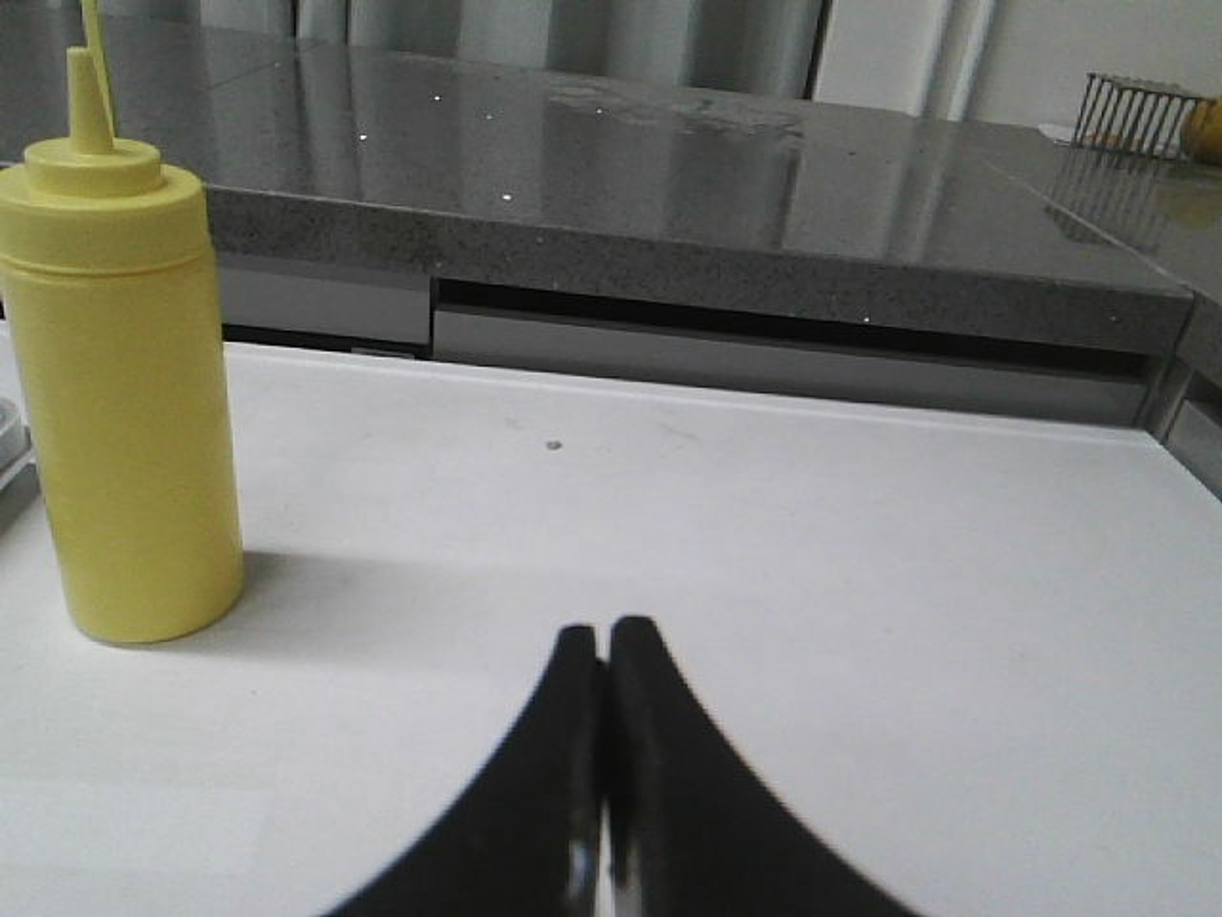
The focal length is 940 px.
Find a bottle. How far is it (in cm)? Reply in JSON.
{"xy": [107, 262], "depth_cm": 27.7}
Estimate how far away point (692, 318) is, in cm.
59.3
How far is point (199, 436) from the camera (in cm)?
32.0
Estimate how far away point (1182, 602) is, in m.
0.443
